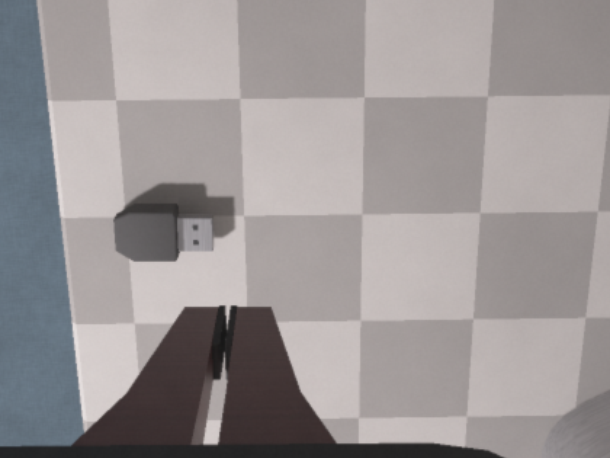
Please determine how far apart pixel (x=98, y=183) and the plug at (x=161, y=231) are. In inches, please.
=> 1.1
what is distance of the plug at (x=161, y=231) to the camera
In inches, please.
=> 10.8
Depth reading at pixel (x=494, y=99) in inches?
=> 10.6
Is pixel (x=98, y=183) nearer the camera than pixel (x=5, y=25), or is it the reverse?
=> pixel (x=98, y=183)
Range to pixel (x=580, y=26) in inches?
=> 10.3
For this image, determine the depth of pixel (x=244, y=188). In inches, please.
=> 11.0
Quick one: depth of pixel (x=533, y=292) in inches?
=> 11.6
